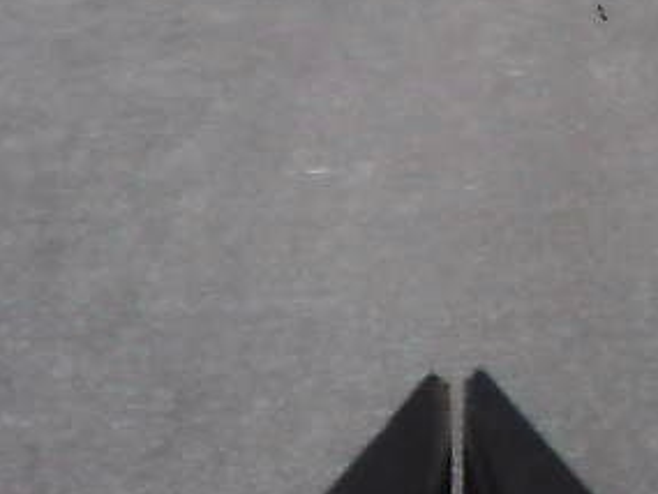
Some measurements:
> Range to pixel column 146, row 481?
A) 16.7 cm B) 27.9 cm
B
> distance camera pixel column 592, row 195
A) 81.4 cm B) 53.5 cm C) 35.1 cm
C
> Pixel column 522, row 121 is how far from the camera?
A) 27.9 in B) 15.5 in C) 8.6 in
B
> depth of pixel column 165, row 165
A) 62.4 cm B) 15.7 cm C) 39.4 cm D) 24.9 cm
C
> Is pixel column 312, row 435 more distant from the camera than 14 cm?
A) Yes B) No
A
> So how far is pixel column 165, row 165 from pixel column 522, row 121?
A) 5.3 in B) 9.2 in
A
